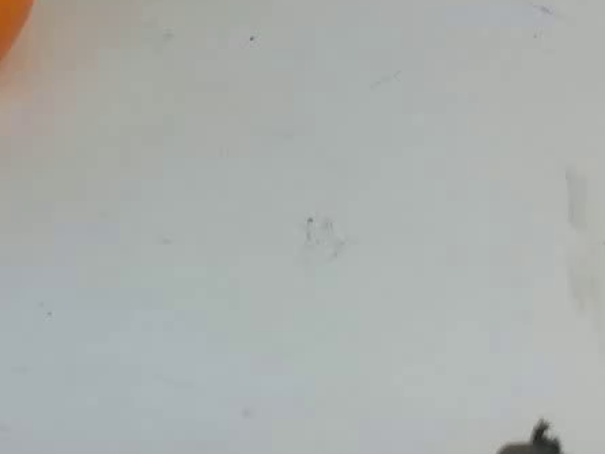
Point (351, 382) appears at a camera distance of 28 centimetres.
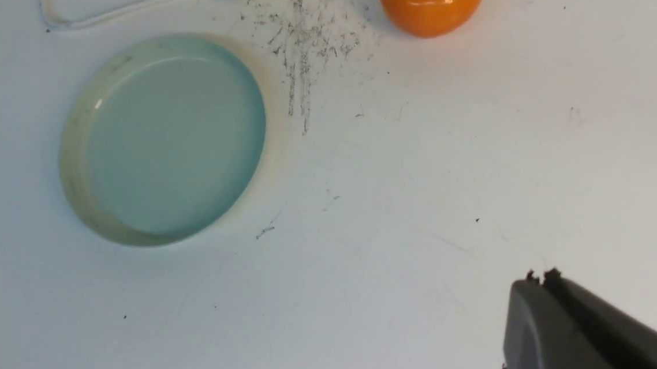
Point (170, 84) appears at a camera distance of 47 centimetres.
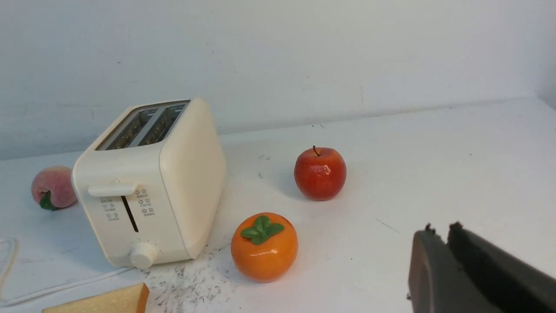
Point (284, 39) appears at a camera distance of 78 centimetres.
